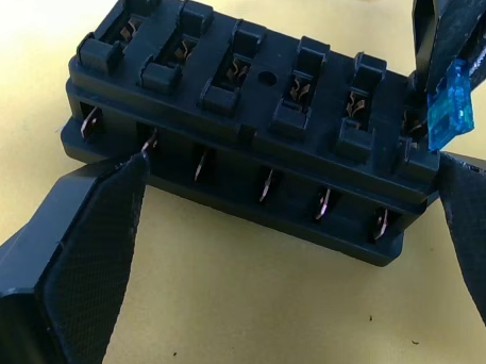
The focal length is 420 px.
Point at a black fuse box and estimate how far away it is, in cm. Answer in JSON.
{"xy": [280, 131], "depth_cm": 10.1}
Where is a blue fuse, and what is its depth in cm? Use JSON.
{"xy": [450, 110], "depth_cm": 8.7}
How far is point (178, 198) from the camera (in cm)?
12.0
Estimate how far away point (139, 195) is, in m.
0.091
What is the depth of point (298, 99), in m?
0.109
